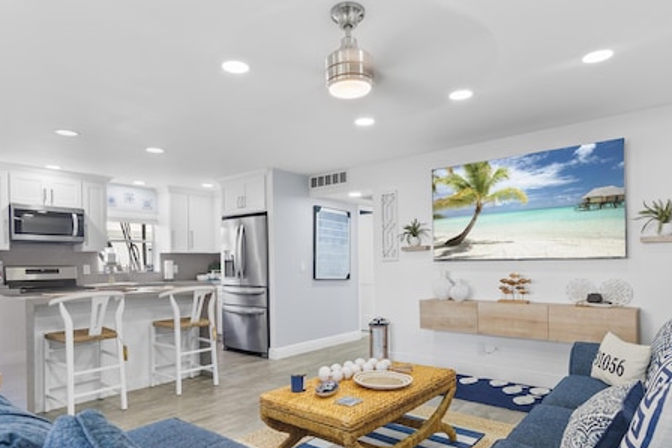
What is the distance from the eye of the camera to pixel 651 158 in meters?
3.62

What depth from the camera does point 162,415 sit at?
3.34 m

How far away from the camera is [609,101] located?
347cm

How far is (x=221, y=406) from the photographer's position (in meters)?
3.58

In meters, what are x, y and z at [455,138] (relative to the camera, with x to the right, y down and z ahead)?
(1.18, -0.83, 4.43)

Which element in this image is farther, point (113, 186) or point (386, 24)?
point (113, 186)

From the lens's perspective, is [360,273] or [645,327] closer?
[645,327]

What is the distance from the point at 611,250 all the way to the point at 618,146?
0.87m

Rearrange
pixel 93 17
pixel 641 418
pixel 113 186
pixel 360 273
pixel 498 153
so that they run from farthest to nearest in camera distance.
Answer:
1. pixel 360 273
2. pixel 113 186
3. pixel 498 153
4. pixel 93 17
5. pixel 641 418

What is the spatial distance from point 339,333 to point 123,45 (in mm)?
4774

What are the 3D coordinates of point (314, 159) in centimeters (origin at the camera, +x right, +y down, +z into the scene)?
(-26, -74, 523)

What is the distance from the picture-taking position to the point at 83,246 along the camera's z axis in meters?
5.95

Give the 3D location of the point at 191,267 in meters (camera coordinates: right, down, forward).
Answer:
(-2.49, 0.77, 7.51)

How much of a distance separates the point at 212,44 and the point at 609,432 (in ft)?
8.29

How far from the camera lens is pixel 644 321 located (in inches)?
139

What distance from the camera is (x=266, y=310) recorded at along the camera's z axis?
552 cm

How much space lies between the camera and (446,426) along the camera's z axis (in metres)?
2.70

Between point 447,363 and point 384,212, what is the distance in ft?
6.16

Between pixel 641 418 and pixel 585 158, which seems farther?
pixel 585 158

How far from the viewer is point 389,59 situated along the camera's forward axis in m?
2.73

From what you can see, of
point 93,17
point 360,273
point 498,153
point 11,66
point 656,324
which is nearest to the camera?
point 93,17

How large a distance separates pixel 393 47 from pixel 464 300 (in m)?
2.74

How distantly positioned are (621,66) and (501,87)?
2.37 ft
